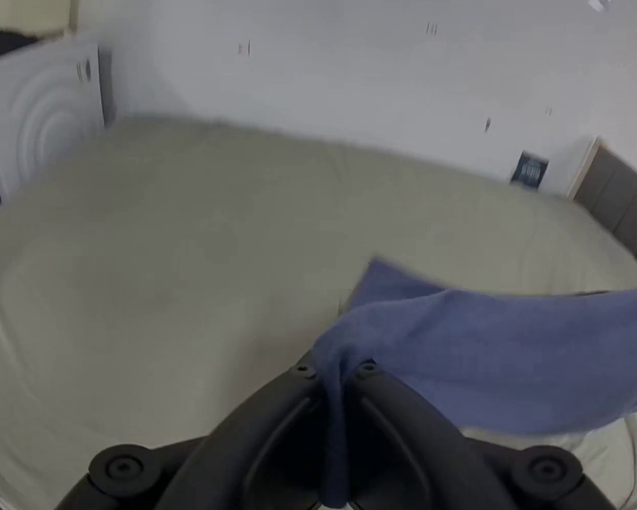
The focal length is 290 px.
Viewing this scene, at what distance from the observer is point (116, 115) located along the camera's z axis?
1033mm

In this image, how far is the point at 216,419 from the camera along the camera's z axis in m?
0.349

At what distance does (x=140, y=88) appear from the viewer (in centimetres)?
95.8

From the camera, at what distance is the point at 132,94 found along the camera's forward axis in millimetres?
977

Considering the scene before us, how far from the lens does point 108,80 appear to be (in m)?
0.928

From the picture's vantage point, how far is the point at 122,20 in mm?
764

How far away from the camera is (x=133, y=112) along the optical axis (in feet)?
3.364
